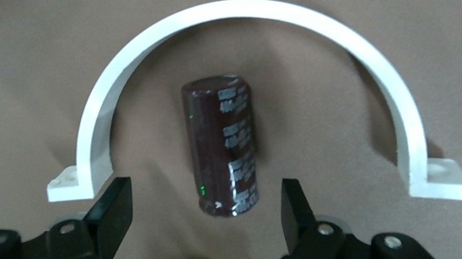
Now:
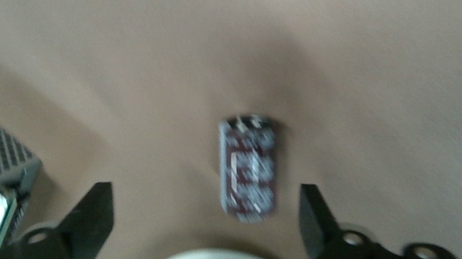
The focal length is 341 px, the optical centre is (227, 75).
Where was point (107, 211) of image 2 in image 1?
on the gripper
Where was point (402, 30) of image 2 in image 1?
out of view
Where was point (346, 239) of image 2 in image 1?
on the gripper
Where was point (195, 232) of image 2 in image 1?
out of view
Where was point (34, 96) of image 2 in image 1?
out of view
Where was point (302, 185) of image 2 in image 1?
on the gripper
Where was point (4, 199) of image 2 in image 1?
out of view
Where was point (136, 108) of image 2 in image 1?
out of view
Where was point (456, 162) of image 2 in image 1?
out of view
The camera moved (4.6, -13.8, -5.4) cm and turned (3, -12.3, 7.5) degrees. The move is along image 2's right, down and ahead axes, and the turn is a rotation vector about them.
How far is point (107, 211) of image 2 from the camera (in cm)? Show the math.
In image 1: it moves with the camera, so can't triangulate
Depth ≈ 14.6 cm
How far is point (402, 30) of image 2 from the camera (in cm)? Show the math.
In image 1: out of view, so can't triangulate
Depth ≈ 15.7 cm
